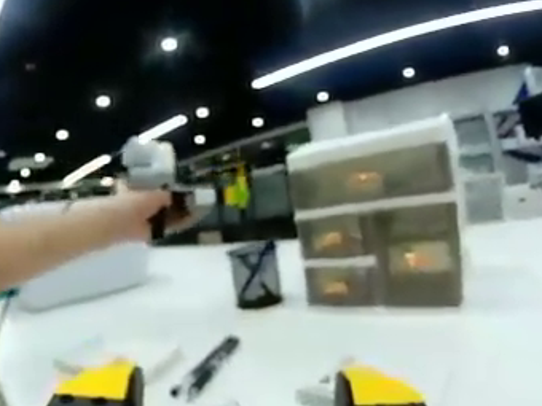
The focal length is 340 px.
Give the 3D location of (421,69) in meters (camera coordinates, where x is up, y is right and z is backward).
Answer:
(2.067, 2.356, -4.571)

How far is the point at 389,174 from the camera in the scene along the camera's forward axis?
1.286ft

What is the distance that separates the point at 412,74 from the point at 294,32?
7.810ft

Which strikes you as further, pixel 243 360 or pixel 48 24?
pixel 48 24

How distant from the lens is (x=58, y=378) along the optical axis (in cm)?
29.6

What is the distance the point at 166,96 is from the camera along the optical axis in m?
4.381

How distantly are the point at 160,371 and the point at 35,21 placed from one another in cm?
319.0

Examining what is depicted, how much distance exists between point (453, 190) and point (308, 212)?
200 millimetres

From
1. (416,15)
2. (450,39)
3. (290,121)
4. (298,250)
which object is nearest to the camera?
(298,250)

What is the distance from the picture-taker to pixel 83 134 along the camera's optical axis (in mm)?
4761

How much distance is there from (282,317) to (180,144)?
5427mm

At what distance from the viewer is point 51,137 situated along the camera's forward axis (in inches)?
177.31

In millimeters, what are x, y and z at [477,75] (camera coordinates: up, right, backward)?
(2029, 3314, -4373)

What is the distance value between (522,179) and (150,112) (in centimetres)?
555.7

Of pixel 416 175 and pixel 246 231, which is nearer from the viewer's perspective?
pixel 416 175

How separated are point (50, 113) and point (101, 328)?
179.81 inches

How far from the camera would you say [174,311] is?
56.9cm

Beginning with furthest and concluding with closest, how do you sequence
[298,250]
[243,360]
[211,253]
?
1. [211,253]
2. [298,250]
3. [243,360]

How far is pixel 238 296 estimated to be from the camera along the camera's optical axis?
546mm

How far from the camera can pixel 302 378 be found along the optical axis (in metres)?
0.283

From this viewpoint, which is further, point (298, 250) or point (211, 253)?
point (211, 253)

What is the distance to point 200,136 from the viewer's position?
5.549 metres

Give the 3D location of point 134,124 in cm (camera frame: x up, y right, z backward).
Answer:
(125.8, -214.1, -495.3)
